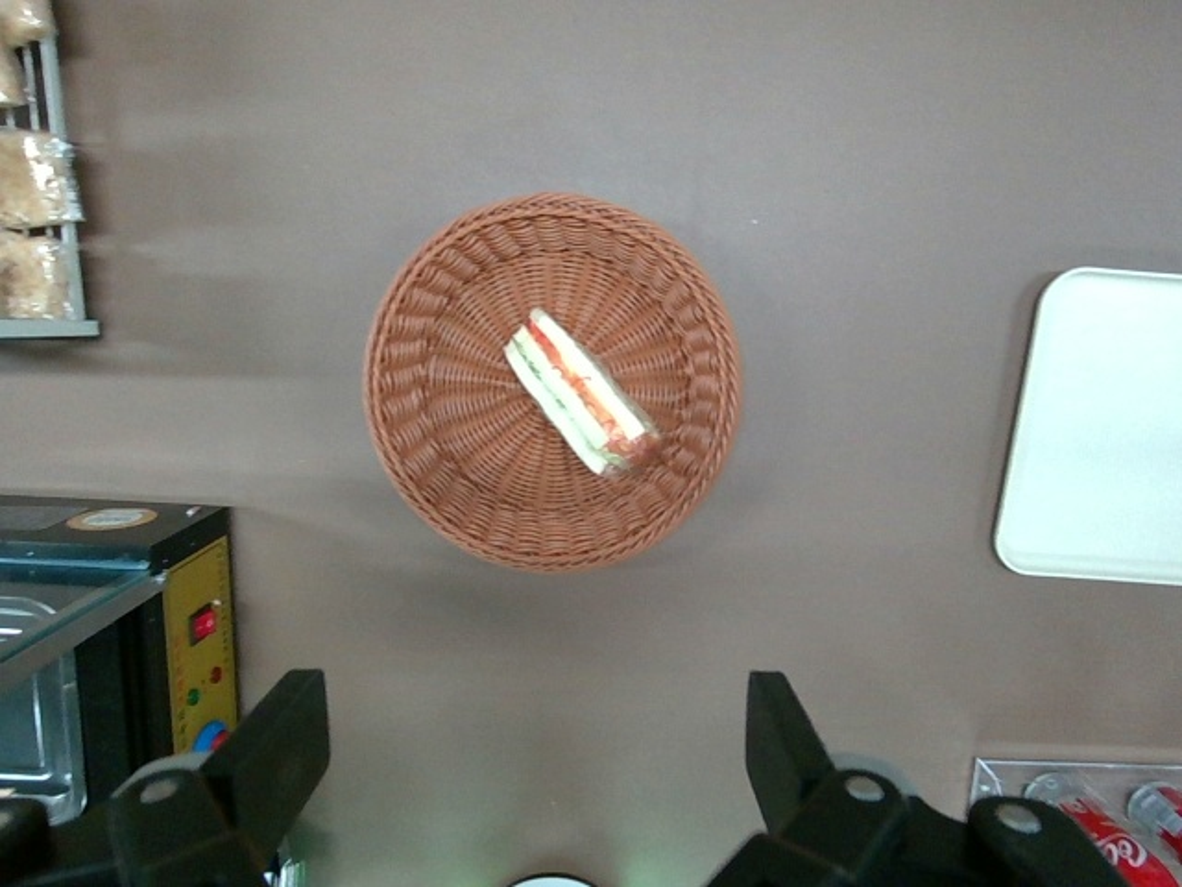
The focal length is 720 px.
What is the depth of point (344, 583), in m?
0.639
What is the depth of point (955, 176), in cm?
57.5
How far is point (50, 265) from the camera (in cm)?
54.3
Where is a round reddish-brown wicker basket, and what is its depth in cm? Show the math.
Pixel: (425, 370)
Edge pixels: (364, 382), (741, 382)
Apparent size = 741 - 364 = 377 px
Actual size: about 29.0 cm
Depth = focal length * actual size / apparent size = 720 * 29.0 / 377 = 55.4 cm
